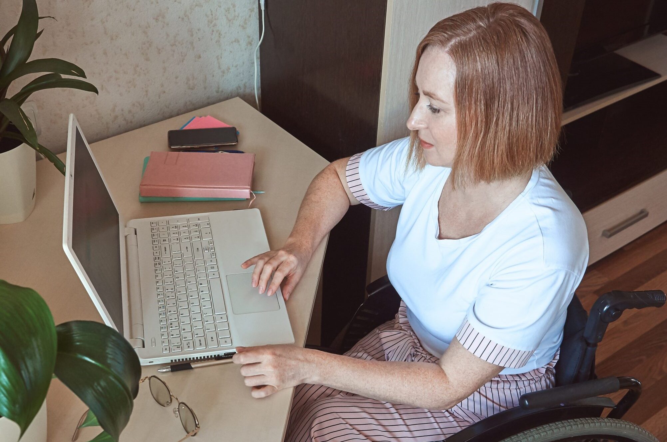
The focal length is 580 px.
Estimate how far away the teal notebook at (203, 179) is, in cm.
133.9
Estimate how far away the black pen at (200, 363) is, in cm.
99.0
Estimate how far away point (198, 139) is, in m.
1.51
